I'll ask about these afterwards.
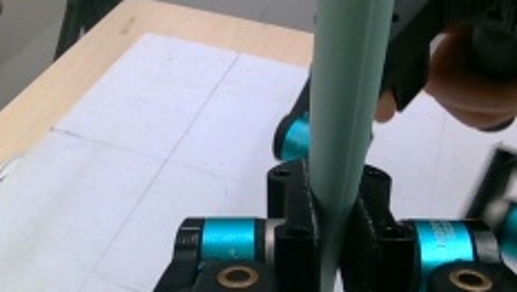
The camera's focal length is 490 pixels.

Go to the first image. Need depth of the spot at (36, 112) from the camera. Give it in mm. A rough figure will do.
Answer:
549 mm
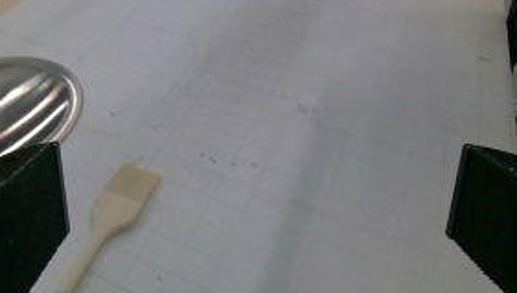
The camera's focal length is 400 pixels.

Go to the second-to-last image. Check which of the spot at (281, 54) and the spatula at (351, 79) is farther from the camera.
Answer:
The spot at (281, 54)
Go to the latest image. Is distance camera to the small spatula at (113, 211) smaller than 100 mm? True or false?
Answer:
False
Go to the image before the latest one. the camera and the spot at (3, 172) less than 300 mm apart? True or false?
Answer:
False
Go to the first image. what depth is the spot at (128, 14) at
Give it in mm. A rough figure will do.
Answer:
701 mm
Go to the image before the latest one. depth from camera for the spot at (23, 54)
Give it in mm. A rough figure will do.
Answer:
1676 mm
